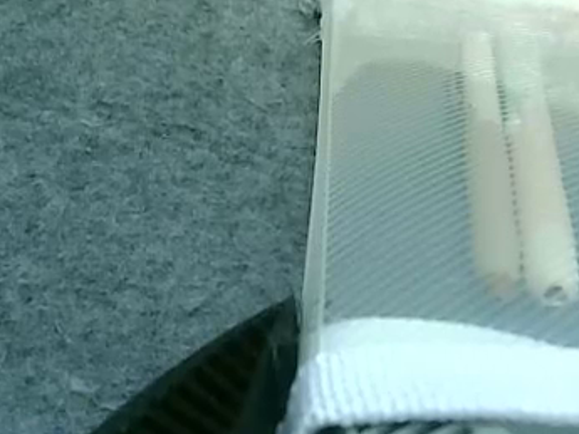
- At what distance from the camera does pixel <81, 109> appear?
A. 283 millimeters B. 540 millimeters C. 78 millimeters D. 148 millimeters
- A
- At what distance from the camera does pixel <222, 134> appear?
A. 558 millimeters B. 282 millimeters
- B
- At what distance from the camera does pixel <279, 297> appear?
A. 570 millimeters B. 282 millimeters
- B
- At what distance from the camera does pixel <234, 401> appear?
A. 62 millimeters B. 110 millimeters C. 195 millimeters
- B
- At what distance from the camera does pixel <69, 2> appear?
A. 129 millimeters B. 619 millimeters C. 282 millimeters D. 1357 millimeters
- C
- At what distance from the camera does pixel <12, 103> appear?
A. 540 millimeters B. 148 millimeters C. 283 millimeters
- C
